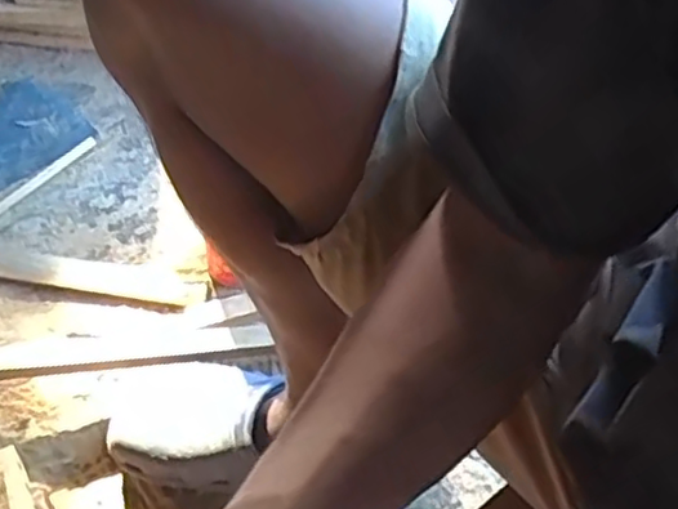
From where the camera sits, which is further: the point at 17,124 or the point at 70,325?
the point at 17,124

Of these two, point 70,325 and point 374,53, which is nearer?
point 374,53

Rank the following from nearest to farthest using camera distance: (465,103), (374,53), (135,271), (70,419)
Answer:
(465,103) < (374,53) < (70,419) < (135,271)

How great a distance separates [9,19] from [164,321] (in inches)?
16.16

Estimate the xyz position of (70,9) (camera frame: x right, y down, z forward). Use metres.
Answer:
(-0.299, -0.272, 0.908)

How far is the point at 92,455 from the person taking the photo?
2.385 feet

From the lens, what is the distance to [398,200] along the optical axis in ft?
1.438

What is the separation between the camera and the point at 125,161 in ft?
2.929

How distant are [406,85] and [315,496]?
205mm

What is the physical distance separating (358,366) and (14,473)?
0.435m

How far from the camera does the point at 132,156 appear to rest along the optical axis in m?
0.894

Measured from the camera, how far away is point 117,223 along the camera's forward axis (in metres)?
0.854

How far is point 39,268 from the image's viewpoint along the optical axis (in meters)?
0.810

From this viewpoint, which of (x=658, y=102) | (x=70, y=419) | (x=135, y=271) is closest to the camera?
(x=658, y=102)

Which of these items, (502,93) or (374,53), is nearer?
(502,93)

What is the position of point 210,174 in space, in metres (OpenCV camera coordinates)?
(-0.075, -0.046, 0.479)

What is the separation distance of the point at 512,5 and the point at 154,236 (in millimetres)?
585

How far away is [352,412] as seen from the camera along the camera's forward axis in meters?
0.360

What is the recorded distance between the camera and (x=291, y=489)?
0.343m

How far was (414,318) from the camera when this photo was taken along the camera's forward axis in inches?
14.93

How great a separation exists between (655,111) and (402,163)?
0.454 ft

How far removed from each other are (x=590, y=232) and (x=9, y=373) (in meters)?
0.536

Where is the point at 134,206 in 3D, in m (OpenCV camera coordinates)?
(-0.216, -0.050, 0.864)
